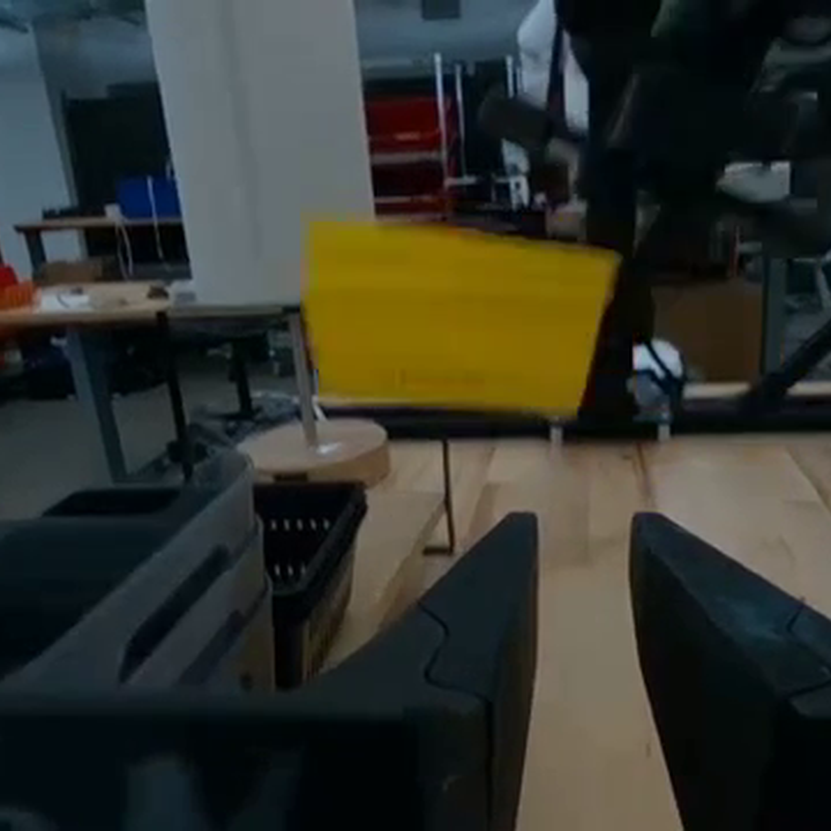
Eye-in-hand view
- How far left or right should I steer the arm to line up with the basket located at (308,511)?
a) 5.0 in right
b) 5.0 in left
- b
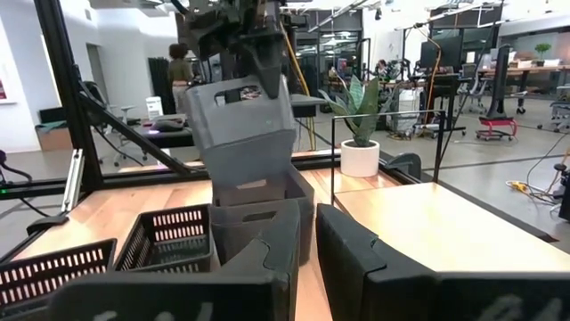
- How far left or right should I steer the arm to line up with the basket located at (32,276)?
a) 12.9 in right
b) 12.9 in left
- b
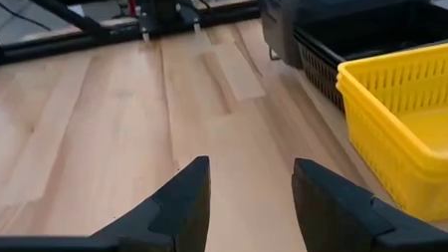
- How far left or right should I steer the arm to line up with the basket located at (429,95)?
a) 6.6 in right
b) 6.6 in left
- a
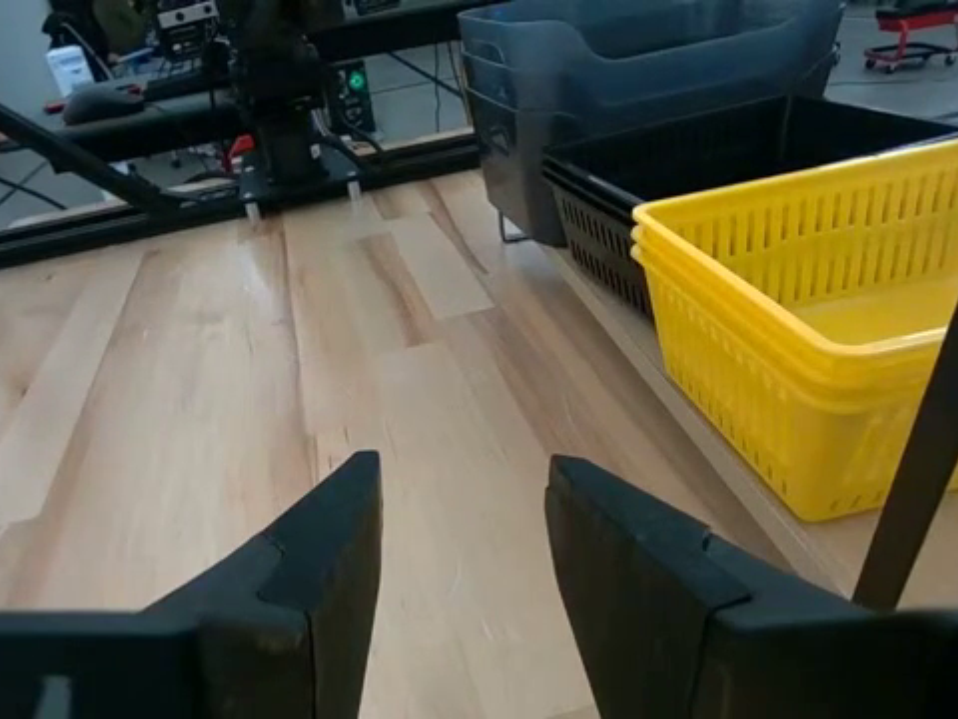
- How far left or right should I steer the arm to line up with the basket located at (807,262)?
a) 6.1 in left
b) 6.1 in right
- b
